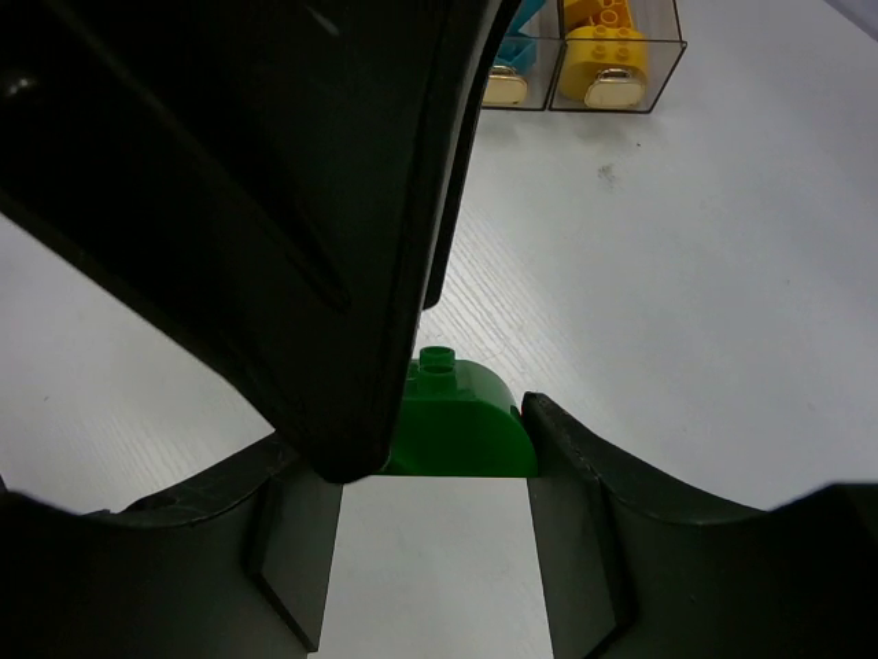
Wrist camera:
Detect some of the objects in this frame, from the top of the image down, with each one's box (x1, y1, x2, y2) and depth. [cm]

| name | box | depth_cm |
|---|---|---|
| clear plastic box | [483, 0, 686, 113] | 35.8 |
| yellow toy block | [558, 25, 648, 110] | 36.6 |

